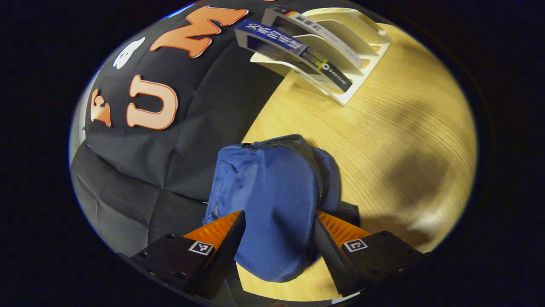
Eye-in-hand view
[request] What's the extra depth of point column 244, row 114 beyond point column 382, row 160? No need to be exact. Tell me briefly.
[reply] About 526 mm.
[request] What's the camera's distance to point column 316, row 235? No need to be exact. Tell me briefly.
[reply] I'd say 104 mm.
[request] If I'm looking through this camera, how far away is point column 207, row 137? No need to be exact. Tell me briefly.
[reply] 677 mm or so.
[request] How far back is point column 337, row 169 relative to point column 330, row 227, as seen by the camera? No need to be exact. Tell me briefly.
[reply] Roughly 89 mm.
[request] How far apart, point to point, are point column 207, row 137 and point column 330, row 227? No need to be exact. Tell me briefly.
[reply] Roughly 731 mm in a straight line.
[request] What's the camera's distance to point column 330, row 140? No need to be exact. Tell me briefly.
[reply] Roughly 227 mm from the viewpoint.
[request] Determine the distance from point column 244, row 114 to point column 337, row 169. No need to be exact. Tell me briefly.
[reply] About 590 mm, straight-line.
